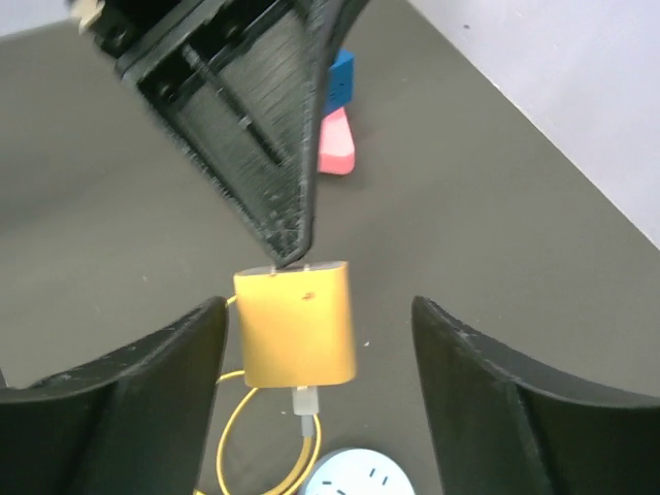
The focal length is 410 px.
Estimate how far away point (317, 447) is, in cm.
37.1
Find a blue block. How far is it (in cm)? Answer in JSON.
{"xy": [339, 74], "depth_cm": 45.7}
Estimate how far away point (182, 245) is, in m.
0.44
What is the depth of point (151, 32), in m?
0.13
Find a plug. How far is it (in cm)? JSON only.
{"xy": [296, 323], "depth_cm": 14.2}
